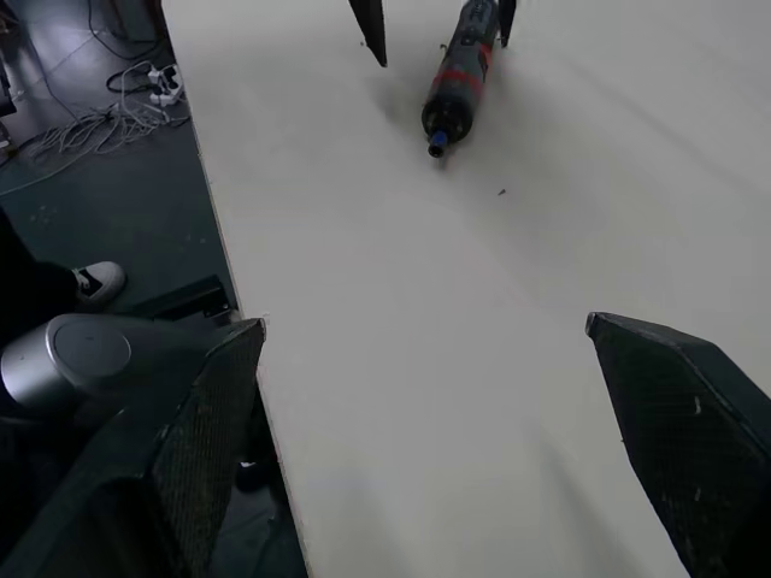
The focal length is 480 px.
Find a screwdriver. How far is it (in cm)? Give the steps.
Position in the image: (460, 75)
Edge pixels: (439, 64), (484, 82)
Apparent size = √((484 - 439)² + (82 - 64)²) = 48 px
Actual size ≈ 3.2 cm
Depth = focal length × actual size / apparent size = 480 × 3.2 / 48 = 32.0 cm
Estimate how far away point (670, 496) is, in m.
0.074
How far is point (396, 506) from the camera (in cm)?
18.2
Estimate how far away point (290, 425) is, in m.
0.203
